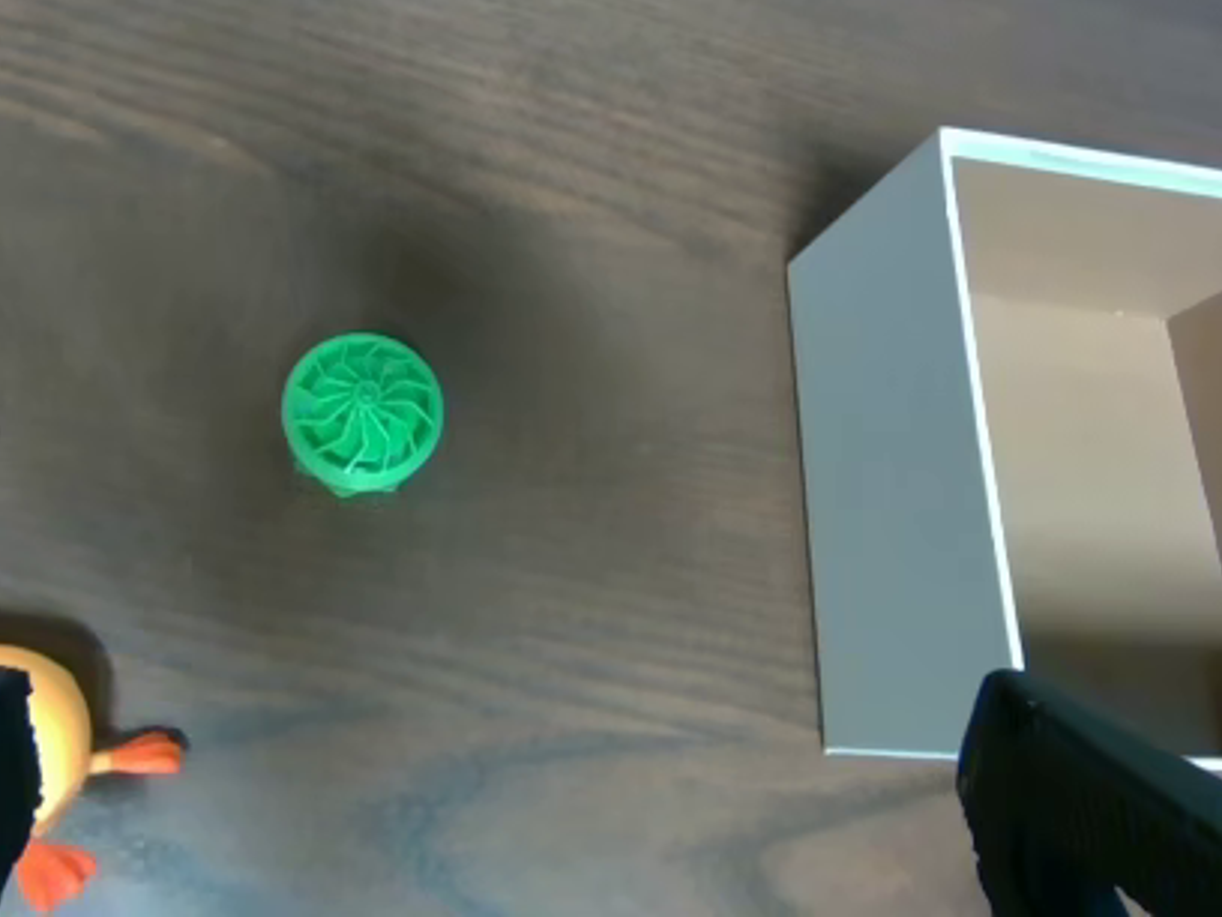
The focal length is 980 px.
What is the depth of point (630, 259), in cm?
38.2
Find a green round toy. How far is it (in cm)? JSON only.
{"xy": [363, 409], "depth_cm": 30.9}
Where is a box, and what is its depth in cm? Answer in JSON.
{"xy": [1115, 337], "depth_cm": 41.6}
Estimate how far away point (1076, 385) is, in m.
0.404
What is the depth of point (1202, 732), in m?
0.363
